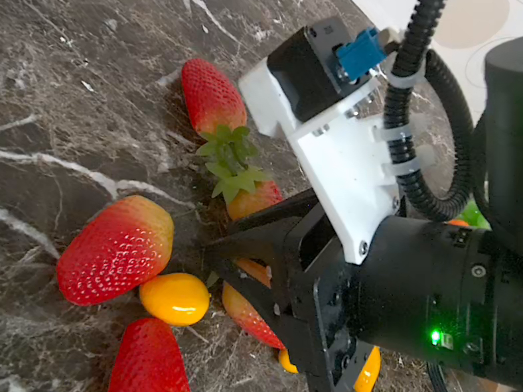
(1) How wide do my fingers need to spread to hold the strawberry at (116,255)? Tell me briefly.
Solution: The width across the strawberry at (116,255) works out to 3.7 cm.
(2) Distance of the strawberry at (116,255) from the lens? Tell me briefly.
Solution: Measured from the camera, the strawberry at (116,255) is 21.0 cm away.
